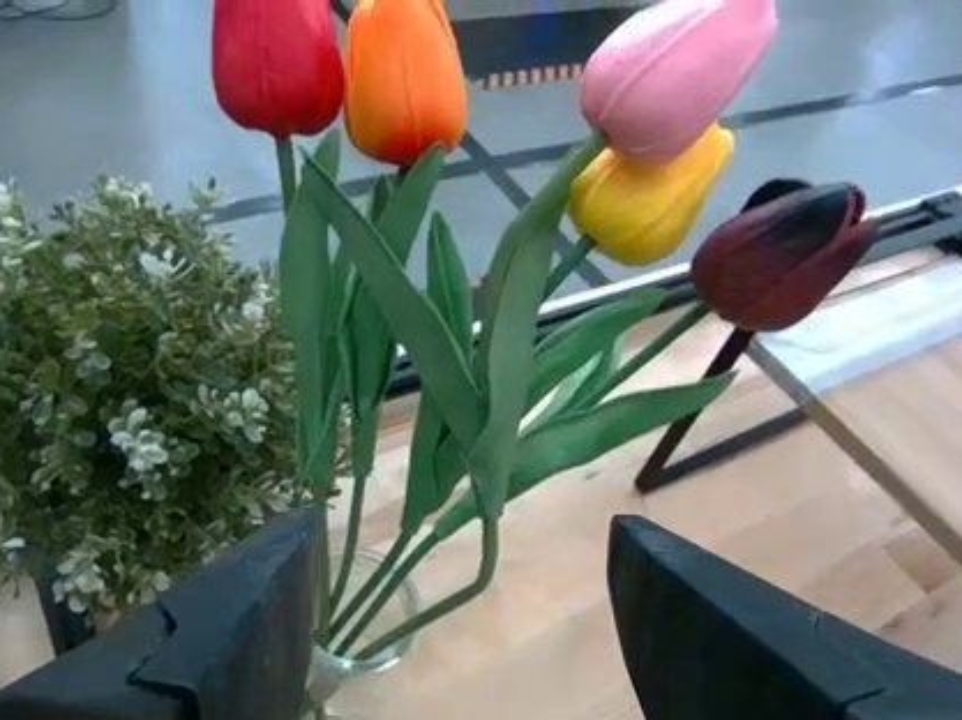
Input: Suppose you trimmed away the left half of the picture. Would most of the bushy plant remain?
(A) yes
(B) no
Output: (B)
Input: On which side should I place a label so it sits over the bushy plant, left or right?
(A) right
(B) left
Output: (B)
